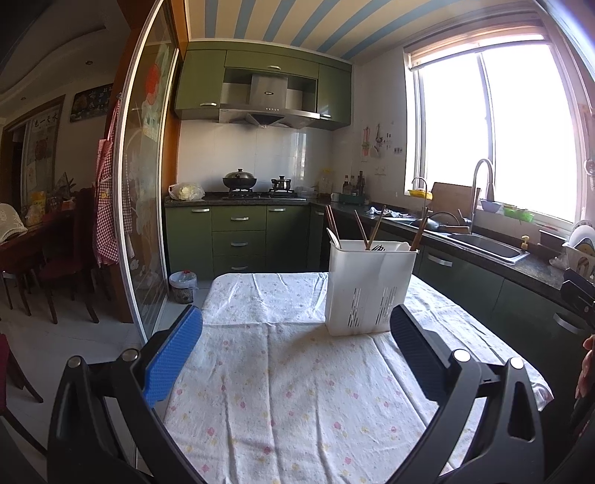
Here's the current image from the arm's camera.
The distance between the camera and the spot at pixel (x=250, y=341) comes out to 34.7cm.
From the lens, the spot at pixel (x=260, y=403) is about 22.9cm away.
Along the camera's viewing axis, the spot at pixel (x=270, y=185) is 242.6cm out.
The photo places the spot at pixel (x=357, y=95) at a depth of 201.0cm.
